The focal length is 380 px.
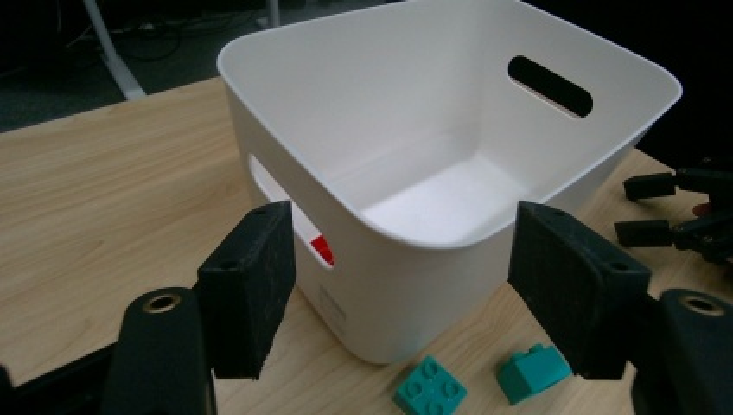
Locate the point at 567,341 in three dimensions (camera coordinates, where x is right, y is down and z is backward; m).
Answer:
(0.041, 0.027, -0.076)

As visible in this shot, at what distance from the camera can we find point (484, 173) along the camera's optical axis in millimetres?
381

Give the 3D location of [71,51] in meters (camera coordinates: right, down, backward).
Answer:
(-1.260, -0.671, -1.589)

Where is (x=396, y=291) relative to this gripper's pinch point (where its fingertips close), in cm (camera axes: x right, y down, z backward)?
(0.3, 2.8, -4.5)

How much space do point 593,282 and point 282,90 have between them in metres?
0.232

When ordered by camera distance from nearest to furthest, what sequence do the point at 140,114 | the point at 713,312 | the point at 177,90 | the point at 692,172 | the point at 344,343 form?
the point at 713,312
the point at 344,343
the point at 692,172
the point at 140,114
the point at 177,90

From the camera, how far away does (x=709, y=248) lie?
0.282 m

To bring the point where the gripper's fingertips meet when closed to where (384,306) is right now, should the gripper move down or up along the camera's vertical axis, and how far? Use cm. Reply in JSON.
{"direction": "down", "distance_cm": 3.8}

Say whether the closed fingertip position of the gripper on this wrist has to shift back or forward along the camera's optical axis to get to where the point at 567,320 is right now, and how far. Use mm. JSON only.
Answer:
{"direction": "back", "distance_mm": 37}

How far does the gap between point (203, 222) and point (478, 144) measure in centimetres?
27.7

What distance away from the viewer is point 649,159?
1.450 ft

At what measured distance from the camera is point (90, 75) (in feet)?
4.959

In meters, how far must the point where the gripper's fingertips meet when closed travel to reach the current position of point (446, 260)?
0.034

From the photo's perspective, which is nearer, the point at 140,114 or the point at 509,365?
the point at 509,365

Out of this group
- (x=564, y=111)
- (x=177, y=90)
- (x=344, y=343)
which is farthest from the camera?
(x=177, y=90)

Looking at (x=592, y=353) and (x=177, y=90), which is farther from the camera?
(x=177, y=90)

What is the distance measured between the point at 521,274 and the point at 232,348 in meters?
0.070

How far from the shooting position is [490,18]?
0.327 metres

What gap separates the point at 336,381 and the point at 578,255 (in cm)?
20.4

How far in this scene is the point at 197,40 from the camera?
179.0cm

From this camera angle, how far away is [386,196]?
0.343 m

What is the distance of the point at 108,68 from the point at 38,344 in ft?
5.605

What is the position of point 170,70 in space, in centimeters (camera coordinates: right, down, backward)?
(-84.2, -59.2, -159.5)

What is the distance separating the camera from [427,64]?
13.28 inches

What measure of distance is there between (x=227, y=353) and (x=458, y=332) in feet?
0.747

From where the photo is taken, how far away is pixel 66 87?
1.438 metres

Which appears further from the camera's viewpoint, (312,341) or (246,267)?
(312,341)
